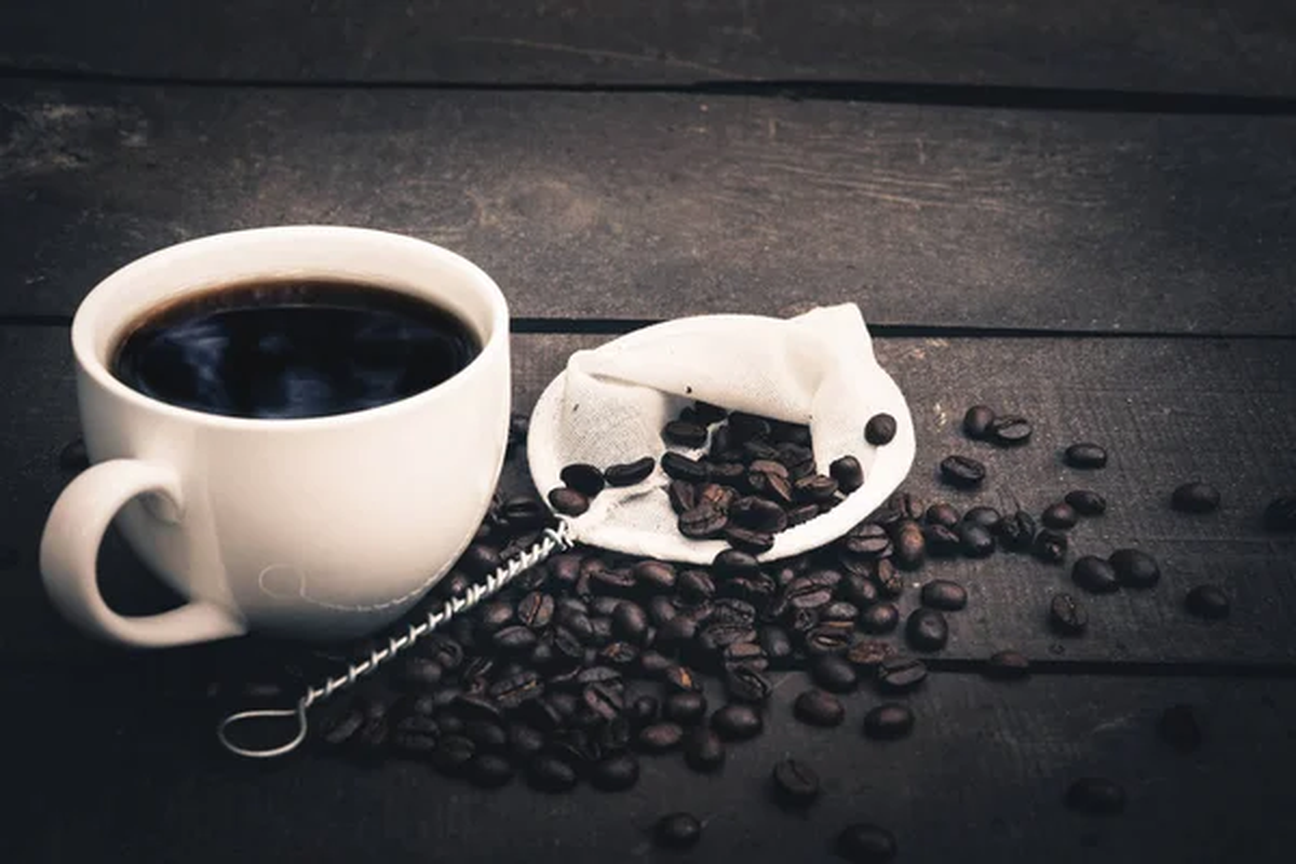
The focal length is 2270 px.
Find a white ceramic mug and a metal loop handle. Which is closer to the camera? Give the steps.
White ceramic mug: at (279, 474), depth ≈ 43.1 cm
Metal loop handle: at (398, 646), depth ≈ 47.8 cm
Comparison: 43.1 < 47.8
Closer: white ceramic mug
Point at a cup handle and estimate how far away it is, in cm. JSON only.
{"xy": [83, 554], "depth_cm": 42.1}
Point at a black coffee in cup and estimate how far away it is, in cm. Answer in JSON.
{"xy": [292, 348], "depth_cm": 47.4}
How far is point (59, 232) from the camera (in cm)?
63.9
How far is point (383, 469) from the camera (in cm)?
43.9
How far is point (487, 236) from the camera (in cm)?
65.2
